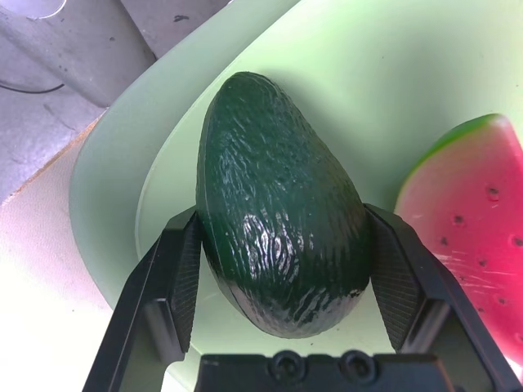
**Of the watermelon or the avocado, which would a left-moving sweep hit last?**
The avocado

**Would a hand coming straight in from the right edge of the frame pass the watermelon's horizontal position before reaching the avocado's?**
Yes

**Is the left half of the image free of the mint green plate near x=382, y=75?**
Yes

